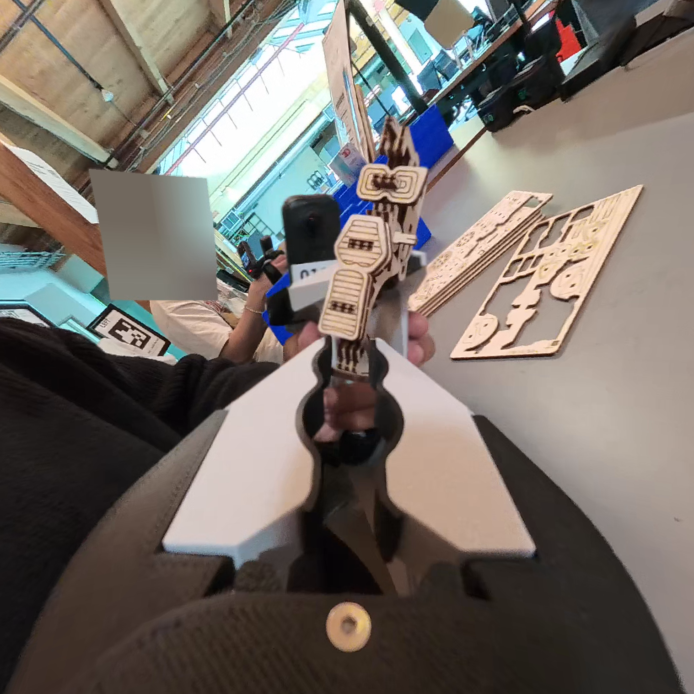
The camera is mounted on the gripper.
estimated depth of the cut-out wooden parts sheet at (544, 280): 0.282 m
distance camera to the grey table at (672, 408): 0.153 m
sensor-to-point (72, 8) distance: 3.577 m
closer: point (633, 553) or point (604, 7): Point (633, 553)
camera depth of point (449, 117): 3.846 m
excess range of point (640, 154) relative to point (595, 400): 0.133 m
